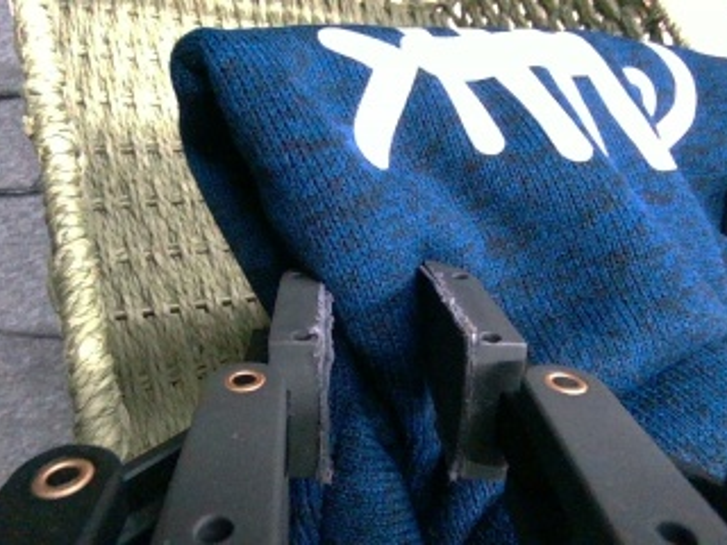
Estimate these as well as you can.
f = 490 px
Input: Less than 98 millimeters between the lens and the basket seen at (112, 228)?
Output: No.
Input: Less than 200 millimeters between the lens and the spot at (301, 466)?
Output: Yes.
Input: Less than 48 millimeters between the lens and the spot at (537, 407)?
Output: No.
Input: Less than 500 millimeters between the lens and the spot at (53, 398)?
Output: No.
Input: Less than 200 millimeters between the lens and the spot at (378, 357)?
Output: Yes.
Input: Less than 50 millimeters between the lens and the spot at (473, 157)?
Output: No.
